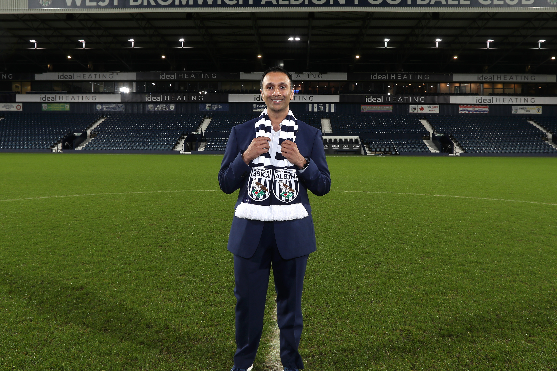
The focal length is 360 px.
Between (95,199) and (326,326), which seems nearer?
(326,326)

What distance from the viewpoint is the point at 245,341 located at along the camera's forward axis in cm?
242

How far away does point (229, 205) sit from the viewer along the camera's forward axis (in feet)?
26.7

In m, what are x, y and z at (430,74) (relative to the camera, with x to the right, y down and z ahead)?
(16.59, -12.25, 38.45)

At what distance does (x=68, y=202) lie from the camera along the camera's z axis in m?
8.23

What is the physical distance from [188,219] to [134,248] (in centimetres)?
179

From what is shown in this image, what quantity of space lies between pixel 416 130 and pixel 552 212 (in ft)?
101

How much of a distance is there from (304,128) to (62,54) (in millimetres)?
41923

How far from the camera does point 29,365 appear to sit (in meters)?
2.56

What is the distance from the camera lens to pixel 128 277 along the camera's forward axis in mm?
4100

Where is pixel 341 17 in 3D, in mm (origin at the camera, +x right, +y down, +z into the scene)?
(4797, -12723, 26309)

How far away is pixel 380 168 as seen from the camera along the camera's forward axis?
18646 millimetres

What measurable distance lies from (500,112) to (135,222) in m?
43.4

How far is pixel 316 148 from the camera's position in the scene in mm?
2352

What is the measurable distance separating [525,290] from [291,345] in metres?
2.91

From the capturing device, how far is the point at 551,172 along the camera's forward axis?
16.7m

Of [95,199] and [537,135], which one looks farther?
[537,135]

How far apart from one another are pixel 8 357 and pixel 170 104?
1586 inches

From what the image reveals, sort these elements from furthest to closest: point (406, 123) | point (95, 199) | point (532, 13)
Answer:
point (406, 123)
point (532, 13)
point (95, 199)

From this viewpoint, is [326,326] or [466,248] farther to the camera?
[466,248]

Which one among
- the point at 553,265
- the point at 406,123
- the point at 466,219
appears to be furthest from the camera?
the point at 406,123

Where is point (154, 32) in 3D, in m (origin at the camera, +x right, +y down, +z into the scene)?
(-10.75, -13.33, 30.21)

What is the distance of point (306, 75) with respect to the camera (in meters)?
39.2
